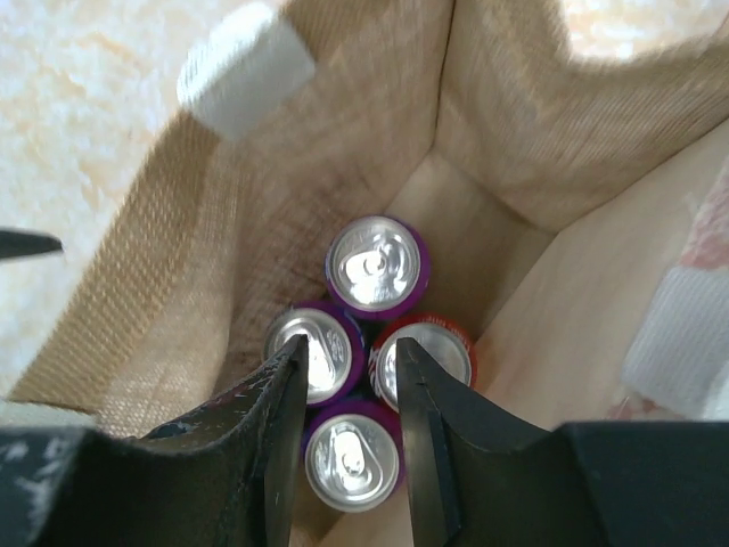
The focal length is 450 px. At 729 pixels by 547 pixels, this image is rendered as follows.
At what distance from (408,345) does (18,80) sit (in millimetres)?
489

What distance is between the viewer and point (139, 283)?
14.8 centimetres

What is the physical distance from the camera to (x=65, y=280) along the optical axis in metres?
0.401

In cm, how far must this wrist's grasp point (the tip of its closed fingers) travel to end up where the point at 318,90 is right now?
9.0

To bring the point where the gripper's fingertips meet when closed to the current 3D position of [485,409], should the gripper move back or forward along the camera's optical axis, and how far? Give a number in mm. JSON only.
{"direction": "back", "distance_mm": 63}

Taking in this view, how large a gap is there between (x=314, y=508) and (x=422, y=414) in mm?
318

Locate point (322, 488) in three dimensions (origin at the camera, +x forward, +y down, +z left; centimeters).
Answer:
(25.7, 12.2, 2.4)

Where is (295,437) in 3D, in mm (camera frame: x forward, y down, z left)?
(112, 40, 17)

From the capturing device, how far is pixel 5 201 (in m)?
0.411

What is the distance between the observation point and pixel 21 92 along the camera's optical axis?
417 mm

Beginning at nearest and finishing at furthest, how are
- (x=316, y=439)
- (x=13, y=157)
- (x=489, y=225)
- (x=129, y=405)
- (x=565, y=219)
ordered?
1. (x=129, y=405)
2. (x=316, y=439)
3. (x=565, y=219)
4. (x=489, y=225)
5. (x=13, y=157)

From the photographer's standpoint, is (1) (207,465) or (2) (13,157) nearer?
(1) (207,465)

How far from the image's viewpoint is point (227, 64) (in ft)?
0.402

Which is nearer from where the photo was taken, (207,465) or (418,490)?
(207,465)

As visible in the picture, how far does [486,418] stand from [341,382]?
184 millimetres

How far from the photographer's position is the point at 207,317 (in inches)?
7.27

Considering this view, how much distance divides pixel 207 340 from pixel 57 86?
376 millimetres

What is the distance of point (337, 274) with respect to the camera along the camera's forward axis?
0.264 meters

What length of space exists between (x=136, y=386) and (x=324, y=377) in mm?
106

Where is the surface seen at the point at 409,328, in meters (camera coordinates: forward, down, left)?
(0.259, 0.030, -0.026)

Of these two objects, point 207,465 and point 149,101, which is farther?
point 149,101

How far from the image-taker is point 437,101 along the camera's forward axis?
0.900 ft

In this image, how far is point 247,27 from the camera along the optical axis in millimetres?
123

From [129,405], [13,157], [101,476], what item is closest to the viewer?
[101,476]

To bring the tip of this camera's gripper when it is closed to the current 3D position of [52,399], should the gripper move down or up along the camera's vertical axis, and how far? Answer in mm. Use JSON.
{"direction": "down", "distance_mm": 23}

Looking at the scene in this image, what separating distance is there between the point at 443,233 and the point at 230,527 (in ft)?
1.062

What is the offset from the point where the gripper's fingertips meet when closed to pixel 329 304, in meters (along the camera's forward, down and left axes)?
(0.121, -0.004, 0.017)
